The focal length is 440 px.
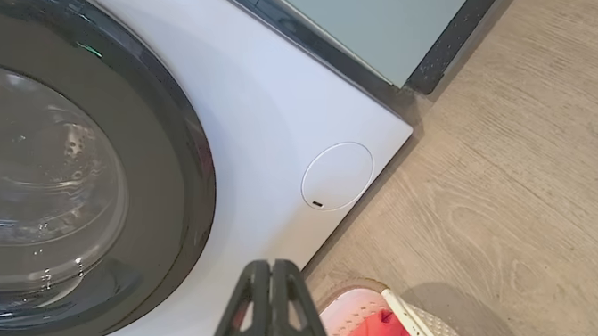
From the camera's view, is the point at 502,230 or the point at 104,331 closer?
the point at 502,230

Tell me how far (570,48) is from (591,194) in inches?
7.29

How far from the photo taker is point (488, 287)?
50.4cm

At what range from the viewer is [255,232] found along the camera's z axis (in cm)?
62.4

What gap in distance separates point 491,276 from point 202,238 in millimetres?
345

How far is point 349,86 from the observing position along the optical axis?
1.856ft

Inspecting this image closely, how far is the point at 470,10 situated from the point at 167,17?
387mm

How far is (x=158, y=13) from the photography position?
433 mm

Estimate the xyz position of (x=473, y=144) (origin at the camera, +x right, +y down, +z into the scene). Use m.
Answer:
(0.225, -0.029, 0.593)

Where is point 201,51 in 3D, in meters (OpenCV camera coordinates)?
(-0.103, -0.123, 0.468)

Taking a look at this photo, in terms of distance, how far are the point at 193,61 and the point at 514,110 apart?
0.39 m

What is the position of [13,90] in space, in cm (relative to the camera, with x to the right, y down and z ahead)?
(-28.5, -7.8, 42.3)

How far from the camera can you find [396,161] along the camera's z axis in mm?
684

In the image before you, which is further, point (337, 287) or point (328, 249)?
point (328, 249)

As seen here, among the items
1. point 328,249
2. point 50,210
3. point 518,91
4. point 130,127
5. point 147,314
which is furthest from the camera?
point 328,249

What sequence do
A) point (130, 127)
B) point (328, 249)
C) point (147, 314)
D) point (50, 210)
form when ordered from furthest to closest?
1. point (328, 249)
2. point (147, 314)
3. point (50, 210)
4. point (130, 127)

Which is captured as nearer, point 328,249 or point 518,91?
point 518,91

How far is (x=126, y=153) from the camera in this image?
472mm

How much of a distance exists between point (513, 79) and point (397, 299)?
13.56 inches

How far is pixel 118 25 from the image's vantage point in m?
0.40

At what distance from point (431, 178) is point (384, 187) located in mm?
80

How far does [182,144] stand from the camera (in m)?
0.47

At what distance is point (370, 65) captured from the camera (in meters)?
0.57
